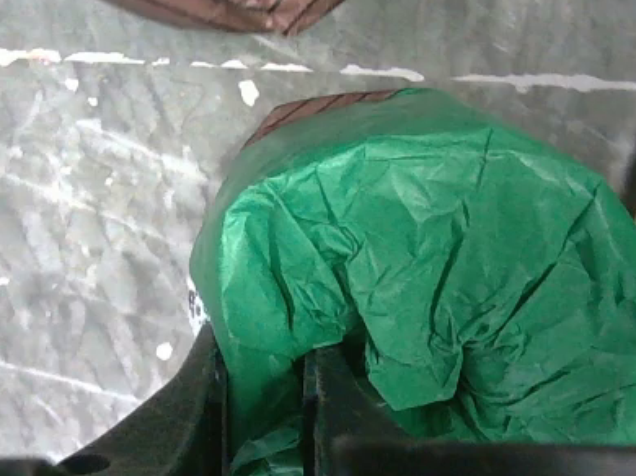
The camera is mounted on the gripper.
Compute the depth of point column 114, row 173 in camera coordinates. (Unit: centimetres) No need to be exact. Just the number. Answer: 23
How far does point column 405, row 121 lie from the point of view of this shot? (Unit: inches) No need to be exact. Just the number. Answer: 5
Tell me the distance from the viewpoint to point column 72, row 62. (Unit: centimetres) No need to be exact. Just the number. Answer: 22
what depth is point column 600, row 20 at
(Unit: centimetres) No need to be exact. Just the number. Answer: 24
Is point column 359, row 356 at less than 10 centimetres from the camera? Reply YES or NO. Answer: NO
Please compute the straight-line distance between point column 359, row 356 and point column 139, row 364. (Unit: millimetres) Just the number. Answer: 162
